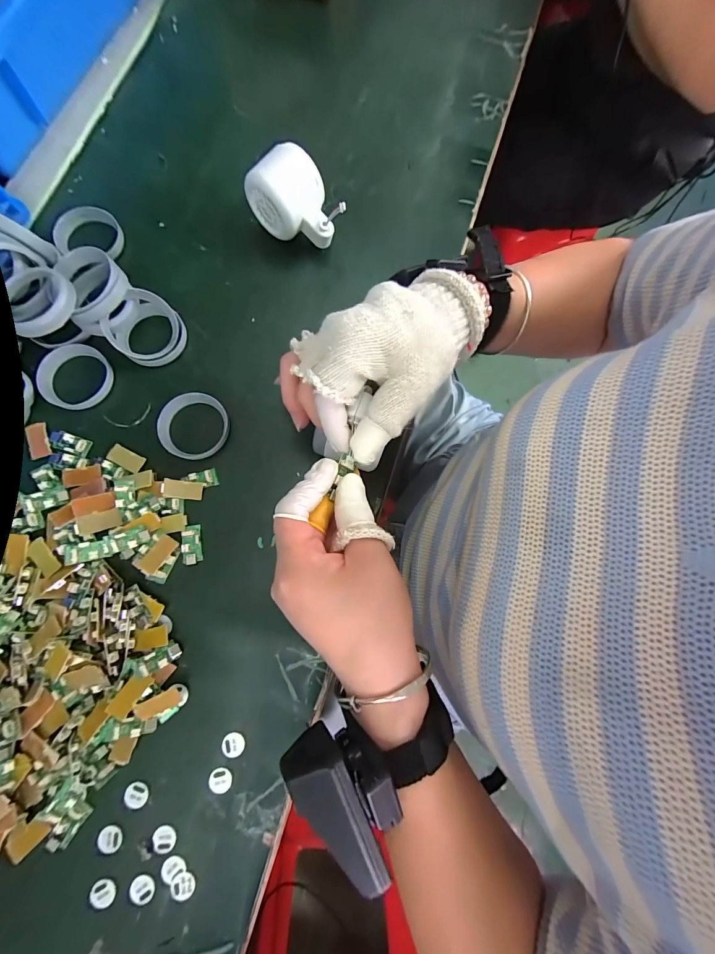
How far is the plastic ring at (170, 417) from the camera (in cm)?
31.1
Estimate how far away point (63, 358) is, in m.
0.314
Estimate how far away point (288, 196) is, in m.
0.305
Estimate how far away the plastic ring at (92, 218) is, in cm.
34.2
